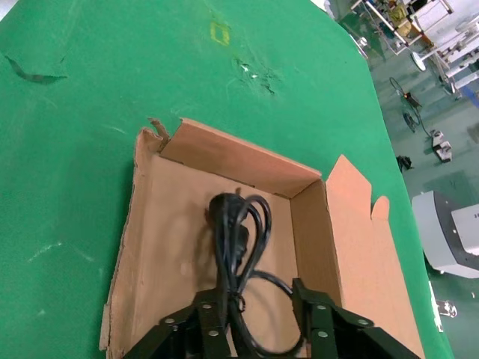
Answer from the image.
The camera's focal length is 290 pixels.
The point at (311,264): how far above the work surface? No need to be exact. 2 centimetres
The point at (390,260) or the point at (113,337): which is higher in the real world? The point at (113,337)
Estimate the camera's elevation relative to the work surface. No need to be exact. 24 centimetres
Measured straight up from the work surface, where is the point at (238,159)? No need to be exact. 3 centimetres
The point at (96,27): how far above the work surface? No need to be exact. 0 centimetres
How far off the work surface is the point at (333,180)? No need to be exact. 5 centimetres
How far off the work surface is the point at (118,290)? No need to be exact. 4 centimetres
